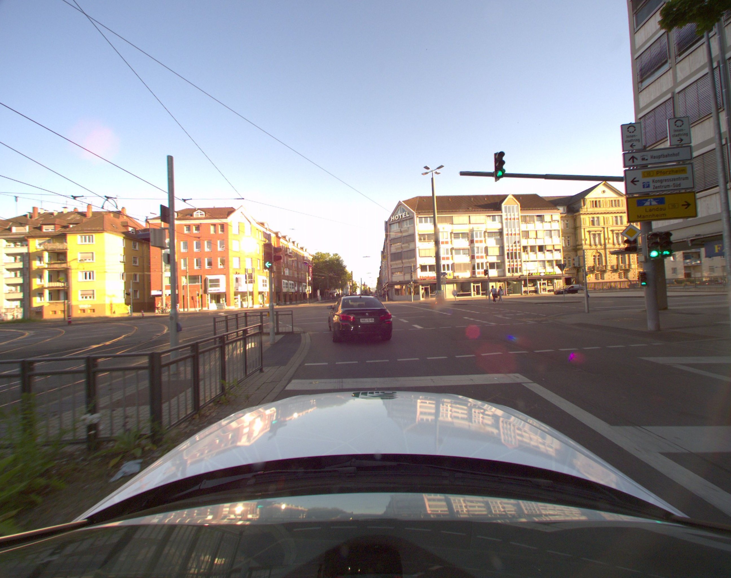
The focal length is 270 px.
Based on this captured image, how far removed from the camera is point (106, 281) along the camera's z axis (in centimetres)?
4882

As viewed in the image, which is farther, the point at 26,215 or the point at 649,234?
the point at 26,215

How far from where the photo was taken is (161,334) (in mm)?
13160

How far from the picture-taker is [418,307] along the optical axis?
77.9 ft

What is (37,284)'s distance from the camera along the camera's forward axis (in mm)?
50206

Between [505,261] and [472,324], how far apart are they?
46382 millimetres

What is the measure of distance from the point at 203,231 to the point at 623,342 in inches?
2330

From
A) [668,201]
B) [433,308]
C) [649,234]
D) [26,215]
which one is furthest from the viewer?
[26,215]

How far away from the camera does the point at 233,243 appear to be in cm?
5544

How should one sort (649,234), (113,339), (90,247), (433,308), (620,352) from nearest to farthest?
(620,352) → (113,339) → (649,234) → (433,308) → (90,247)

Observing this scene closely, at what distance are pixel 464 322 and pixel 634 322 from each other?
20.3ft

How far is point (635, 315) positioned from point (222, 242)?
59.9 m

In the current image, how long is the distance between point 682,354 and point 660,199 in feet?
19.1

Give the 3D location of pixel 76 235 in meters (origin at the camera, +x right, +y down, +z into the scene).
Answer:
(-52.13, -9.10, 48.37)

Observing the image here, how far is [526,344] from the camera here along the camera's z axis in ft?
24.5

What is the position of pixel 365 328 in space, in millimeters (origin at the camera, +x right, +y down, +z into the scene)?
(-150, 1134, 7706)

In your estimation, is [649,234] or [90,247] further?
[90,247]

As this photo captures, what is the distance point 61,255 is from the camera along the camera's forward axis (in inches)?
1990

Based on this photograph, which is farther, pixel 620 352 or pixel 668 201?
pixel 668 201

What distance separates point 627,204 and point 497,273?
154 ft

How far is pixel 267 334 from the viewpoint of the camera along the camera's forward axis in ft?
35.1

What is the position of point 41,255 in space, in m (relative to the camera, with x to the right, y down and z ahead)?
(-60.68, -5.75, 50.39)

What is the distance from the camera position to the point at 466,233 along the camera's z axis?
5443 cm
